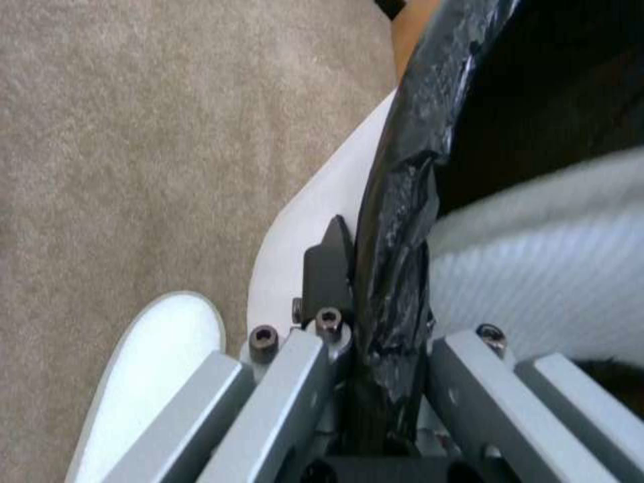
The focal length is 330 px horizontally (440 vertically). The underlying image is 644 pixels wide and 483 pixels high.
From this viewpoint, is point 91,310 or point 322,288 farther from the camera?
point 91,310

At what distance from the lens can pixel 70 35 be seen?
398mm

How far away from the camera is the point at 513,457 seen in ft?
0.219

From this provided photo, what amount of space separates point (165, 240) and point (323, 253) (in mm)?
350

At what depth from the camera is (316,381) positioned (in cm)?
8.4

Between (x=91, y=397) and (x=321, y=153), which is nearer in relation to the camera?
(x=91, y=397)

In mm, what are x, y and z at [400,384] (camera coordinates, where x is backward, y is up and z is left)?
(-87, -29, -21)

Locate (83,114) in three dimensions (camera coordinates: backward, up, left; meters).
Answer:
(-0.385, 0.111, 0.283)

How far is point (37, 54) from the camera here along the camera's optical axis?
1.220 ft

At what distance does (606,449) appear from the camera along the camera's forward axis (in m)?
0.065

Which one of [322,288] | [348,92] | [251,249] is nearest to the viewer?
[322,288]

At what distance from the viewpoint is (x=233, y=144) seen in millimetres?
502

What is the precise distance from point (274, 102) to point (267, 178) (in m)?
0.117

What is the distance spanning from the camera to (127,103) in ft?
1.376

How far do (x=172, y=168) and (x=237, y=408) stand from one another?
40.9 centimetres

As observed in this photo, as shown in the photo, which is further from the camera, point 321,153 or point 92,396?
point 321,153

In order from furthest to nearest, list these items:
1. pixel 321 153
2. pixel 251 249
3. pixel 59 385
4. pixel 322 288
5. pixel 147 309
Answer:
1. pixel 321 153
2. pixel 251 249
3. pixel 147 309
4. pixel 59 385
5. pixel 322 288

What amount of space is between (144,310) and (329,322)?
0.343 m

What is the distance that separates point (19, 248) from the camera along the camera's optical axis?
32.3 cm

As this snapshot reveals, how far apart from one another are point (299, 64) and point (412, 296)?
61.7 cm

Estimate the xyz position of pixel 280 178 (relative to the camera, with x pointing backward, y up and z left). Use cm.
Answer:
(-54.1, 7.5, 6.9)

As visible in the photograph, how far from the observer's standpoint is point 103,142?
391mm

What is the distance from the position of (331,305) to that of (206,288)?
0.355 metres
